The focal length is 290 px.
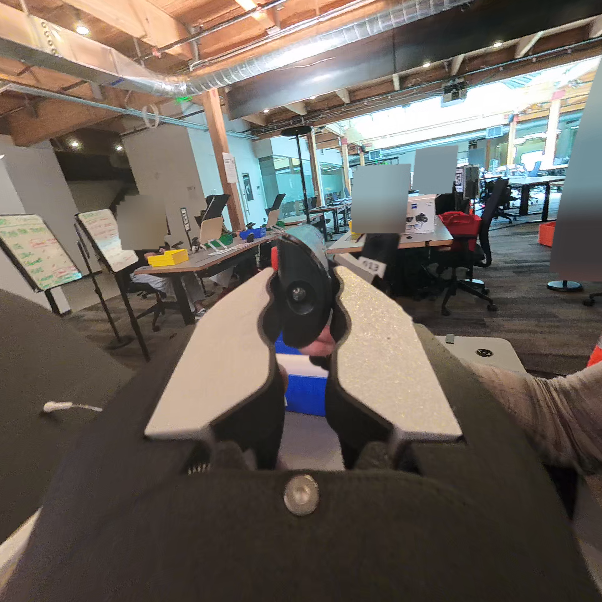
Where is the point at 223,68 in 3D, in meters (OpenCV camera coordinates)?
(-0.964, -2.919, 3.560)

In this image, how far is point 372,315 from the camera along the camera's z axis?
9.6cm

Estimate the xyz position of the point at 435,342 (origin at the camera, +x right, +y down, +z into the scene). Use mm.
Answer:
(41, 13, 86)

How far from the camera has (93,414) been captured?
36.1 centimetres

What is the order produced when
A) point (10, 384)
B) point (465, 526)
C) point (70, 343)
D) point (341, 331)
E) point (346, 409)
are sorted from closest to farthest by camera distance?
point (465, 526)
point (346, 409)
point (341, 331)
point (10, 384)
point (70, 343)

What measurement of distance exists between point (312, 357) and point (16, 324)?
1.313 ft

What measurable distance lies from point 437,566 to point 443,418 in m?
0.03

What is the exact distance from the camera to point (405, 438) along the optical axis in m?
0.06

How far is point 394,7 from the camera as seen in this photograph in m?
2.80

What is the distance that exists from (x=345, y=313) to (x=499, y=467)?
5.5 centimetres

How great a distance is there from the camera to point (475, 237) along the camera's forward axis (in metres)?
2.15

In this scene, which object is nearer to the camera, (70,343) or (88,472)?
(88,472)

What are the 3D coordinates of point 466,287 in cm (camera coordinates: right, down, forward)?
(146.6, -12.1, 250.3)

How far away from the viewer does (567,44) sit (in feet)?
15.16

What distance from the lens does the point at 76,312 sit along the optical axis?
13.954ft

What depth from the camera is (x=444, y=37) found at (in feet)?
10.51

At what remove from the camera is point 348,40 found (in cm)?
309.4

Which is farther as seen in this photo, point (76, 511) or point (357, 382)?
point (357, 382)

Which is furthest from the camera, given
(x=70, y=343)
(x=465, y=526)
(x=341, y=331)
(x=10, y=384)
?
(x=70, y=343)

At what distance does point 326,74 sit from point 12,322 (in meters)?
4.60

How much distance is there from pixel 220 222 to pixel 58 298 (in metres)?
2.94

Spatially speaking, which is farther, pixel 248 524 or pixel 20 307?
pixel 20 307

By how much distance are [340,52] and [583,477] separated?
468.6cm
